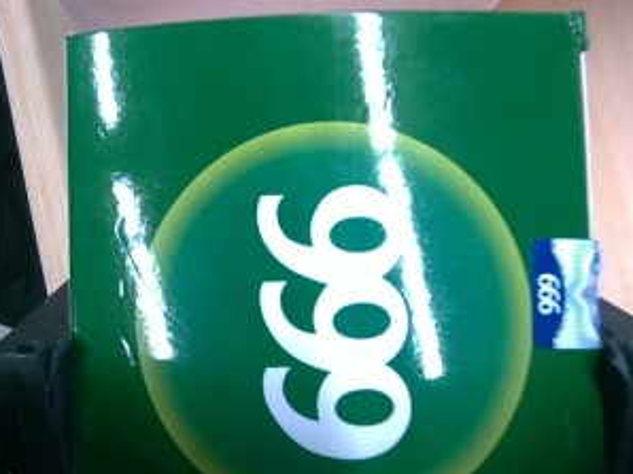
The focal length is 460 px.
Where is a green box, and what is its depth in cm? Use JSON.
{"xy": [330, 160], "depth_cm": 6.6}
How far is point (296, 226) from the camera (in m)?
0.066
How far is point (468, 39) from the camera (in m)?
0.066
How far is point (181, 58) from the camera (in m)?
0.066
